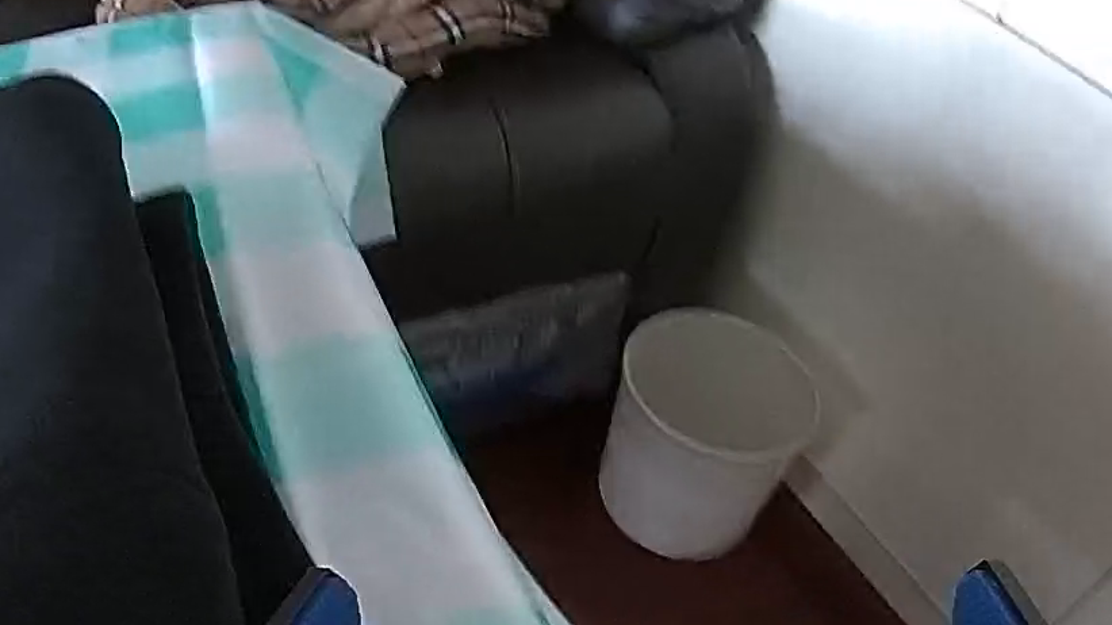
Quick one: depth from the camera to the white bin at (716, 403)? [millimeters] 1016 millimeters.
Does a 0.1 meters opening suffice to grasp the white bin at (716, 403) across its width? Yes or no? No.
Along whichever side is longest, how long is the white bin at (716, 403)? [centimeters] 29.6 centimeters.
